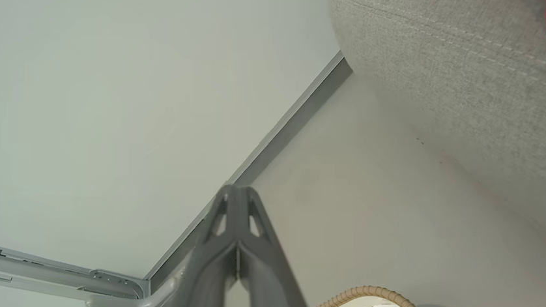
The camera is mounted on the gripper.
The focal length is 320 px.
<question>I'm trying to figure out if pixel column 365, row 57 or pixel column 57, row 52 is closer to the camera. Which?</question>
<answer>That would be pixel column 365, row 57.</answer>
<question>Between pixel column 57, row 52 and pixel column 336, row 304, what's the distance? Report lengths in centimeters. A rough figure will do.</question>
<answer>Just about 57 cm.</answer>
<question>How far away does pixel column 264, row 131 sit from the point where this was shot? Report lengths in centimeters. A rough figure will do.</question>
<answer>I'd say 72 cm.</answer>
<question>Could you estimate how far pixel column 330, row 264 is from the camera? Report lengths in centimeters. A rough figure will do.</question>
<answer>56 cm from the camera.</answer>
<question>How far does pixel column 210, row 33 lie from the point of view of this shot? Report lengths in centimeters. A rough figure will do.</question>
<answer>I'd estimate 57 cm.</answer>
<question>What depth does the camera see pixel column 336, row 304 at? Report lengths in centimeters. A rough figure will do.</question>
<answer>The depth is 37 cm.</answer>
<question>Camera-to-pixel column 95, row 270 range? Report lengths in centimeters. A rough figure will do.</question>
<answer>It's roughly 79 cm from the lens.</answer>
